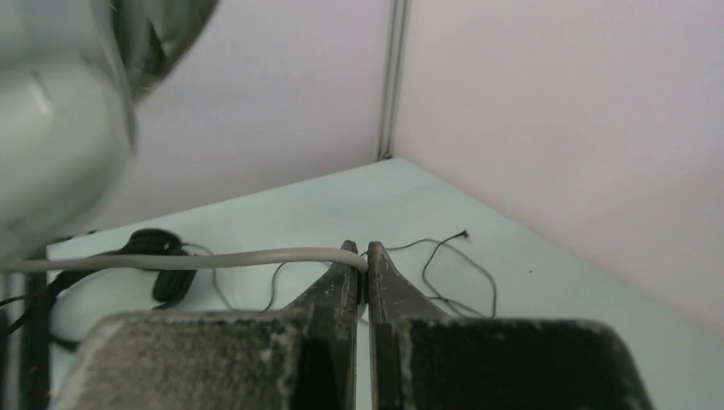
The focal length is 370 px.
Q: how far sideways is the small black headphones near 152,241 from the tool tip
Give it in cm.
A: 28 to the left
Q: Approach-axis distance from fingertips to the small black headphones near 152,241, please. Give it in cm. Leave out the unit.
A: 18
